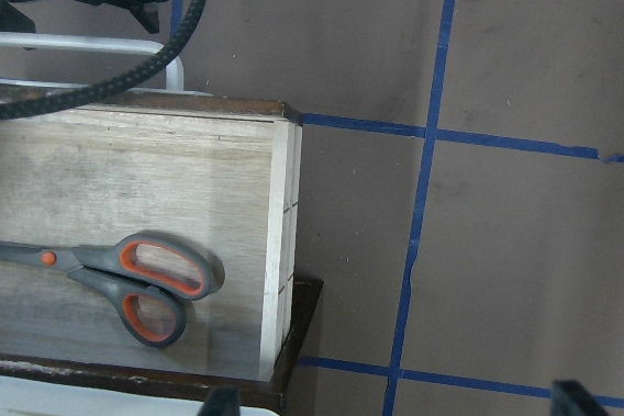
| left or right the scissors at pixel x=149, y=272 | left |
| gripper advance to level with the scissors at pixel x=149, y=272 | 20.5cm |
